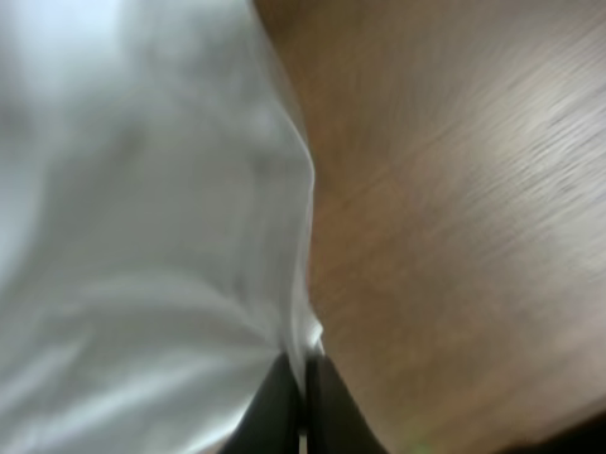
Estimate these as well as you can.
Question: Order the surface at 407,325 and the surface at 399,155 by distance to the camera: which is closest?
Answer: The surface at 399,155.

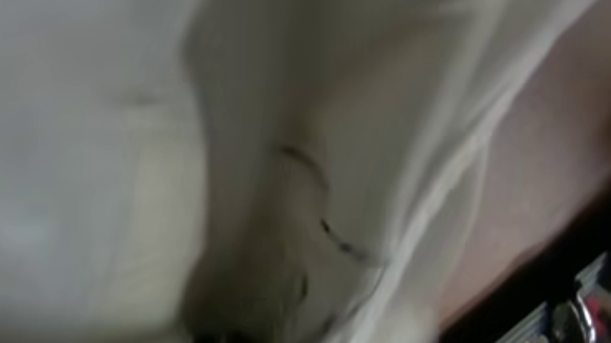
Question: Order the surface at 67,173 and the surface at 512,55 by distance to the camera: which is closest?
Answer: The surface at 67,173.

